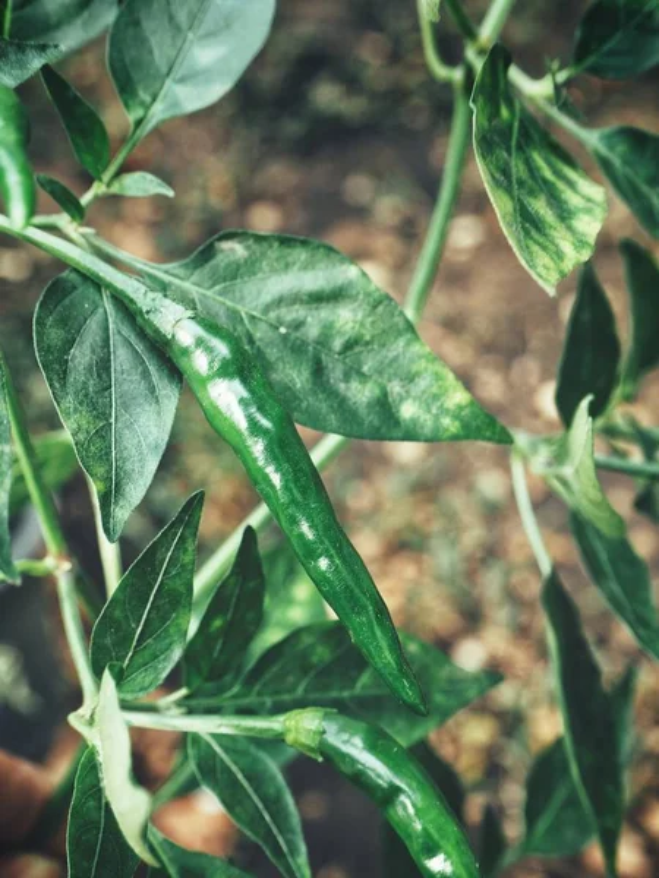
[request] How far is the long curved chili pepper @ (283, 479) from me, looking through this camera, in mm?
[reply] 216 millimetres
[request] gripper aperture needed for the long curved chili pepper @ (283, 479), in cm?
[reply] 0.9 centimetres
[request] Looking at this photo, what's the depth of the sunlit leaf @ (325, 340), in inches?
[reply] 9.2 inches
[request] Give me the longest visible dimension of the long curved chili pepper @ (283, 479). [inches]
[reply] 3.1 inches
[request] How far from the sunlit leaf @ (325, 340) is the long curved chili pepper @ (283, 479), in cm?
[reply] 3.0 centimetres
